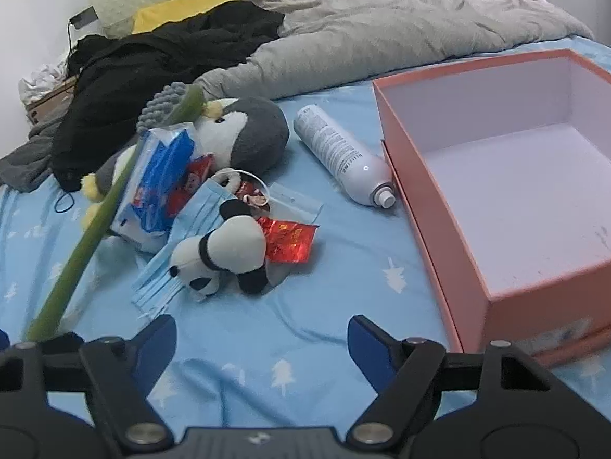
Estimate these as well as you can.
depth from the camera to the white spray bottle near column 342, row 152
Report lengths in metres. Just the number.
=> 0.454
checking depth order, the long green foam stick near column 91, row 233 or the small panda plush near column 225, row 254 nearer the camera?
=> small panda plush
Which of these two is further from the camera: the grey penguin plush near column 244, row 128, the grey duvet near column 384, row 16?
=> grey duvet
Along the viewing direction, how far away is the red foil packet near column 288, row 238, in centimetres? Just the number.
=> 41.2
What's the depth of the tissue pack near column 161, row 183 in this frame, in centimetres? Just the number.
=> 44.0
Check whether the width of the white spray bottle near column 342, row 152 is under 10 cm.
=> yep
